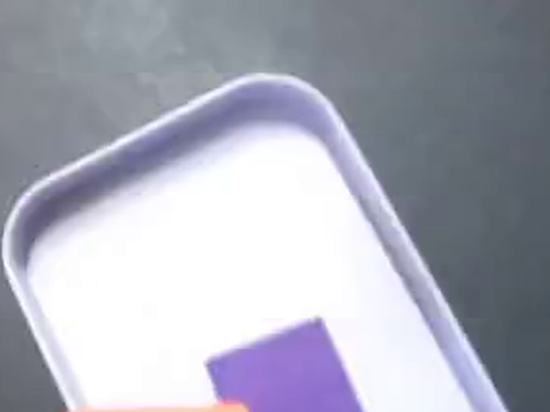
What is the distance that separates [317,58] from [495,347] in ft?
0.280

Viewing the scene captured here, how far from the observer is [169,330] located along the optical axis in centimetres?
16.2

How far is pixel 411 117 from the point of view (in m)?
0.181

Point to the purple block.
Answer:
(288,397)

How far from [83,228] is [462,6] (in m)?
0.114

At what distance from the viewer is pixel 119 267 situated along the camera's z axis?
0.533ft

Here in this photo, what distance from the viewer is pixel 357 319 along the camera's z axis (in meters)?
0.169

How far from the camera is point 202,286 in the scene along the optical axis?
0.541 feet

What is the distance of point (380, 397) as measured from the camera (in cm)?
16.5

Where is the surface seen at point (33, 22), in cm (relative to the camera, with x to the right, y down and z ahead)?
(-6.3, -4.9, 17.3)

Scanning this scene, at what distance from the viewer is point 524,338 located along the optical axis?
174mm

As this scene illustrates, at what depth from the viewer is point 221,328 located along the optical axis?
163mm

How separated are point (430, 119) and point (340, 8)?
0.122 feet

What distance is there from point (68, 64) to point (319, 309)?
0.299ft

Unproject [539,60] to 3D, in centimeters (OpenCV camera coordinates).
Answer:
(6.7, -3.7, 18.8)
